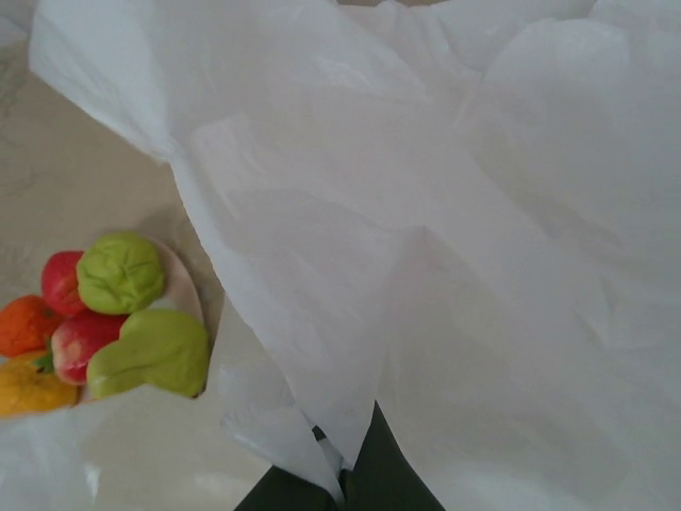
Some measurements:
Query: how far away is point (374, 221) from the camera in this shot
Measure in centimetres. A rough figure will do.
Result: It's about 27 cm away.
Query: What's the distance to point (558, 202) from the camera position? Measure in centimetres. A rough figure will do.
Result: Roughly 25 cm from the viewpoint.
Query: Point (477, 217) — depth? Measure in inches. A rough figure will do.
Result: Looks like 10 in.
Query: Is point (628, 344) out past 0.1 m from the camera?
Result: yes
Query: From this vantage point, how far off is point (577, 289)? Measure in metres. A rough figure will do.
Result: Depth: 0.23 m.
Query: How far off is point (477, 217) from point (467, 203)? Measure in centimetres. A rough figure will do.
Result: My estimate is 1 cm.
